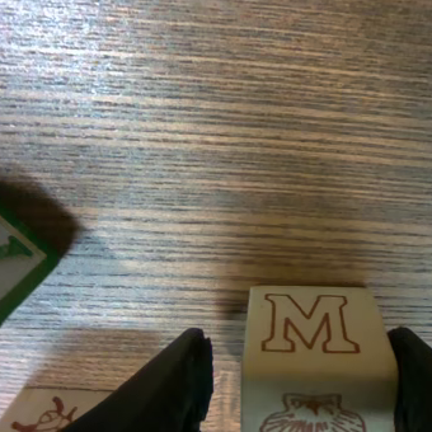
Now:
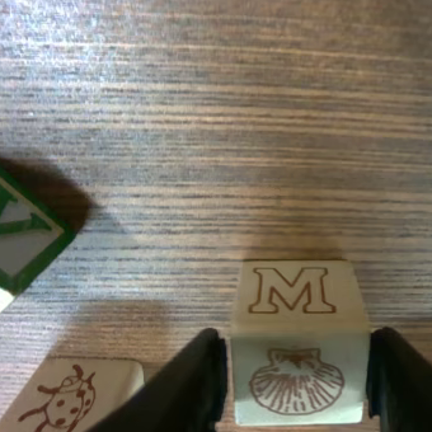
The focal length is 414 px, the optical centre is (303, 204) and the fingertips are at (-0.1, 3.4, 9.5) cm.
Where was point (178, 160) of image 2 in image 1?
[176, 183]
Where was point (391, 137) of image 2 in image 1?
[413, 166]
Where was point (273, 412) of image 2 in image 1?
out of view
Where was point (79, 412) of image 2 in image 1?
out of view
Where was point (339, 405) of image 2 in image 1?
out of view
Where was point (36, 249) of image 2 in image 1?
[12, 279]
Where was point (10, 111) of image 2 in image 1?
out of view
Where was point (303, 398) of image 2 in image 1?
out of view
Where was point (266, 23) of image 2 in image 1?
[280, 36]
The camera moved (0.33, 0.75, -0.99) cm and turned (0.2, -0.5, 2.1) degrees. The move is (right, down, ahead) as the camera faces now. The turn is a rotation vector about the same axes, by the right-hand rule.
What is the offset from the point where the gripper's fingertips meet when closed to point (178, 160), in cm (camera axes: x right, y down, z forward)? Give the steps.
Match in image 1: (176, 183)
Lens distortion: small
Corrected for the turn = (176, 183) rotated by (-0.2, 0.5, -2.1) degrees = (179, 189)
Shift in y = 189 − 160 = 29 px
Pixels from centre = 189 − 204 = -15 px
Depth = (focal length × move down − pixels from centre × move ahead) / shift = (414 × 0.75 − (-15) × (-0.99)) / 29 = (310.5 − 14.85) / 29 = 295.65 / 29 = 10.2 cm
Right of the camera = (x − centre x) × depth / focal length = (178 − 303) × 10.2 / 414 = -3.1 cm
Down from the camera = (y − centre y) × depth / focal length = (160 − 204) × 10.2 / 414 = -1.1 cm
Offset = (right, down, depth) − fingertips = (-3.1, -1.1, 10.2) − (-0.1, 3.4, 9.5) = (-3.0, -4.5, 0.7) cm
Between the fingers? no
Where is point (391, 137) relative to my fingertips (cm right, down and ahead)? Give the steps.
Match in image 1: (413, 166)
Lens distortion: small
Corrected for the turn = (413, 166) rotated by (-0.2, 0.5, -2.1) degrees = (415, 163)
Shift in y = 163 − 137 = 26 px
Pixels from centre = 163 − 204 = -41 px
Depth = (focal length × move down − pixels from centre × move ahead) / shift = (414 × 0.75 − (-41) × (-0.99)) / 26 = (310.5 − 40.59) / 26 = 269.91 / 26 = 10.4 cm
Right of the camera = (x − centre x) × depth / focal length = (391 − 303) × 10.4 / 414 = 2.2 cm
Down from the camera = (y − centre y) × depth / focal length = (137 − 204) × 10.4 / 414 = -1.7 cm
Offset = (right, down, depth) − fingertips = (2.2, -1.7, 10.4) − (-0.1, 3.4, 9.5) = (2.3, -5.1, 0.9) cm
Between the fingers? no
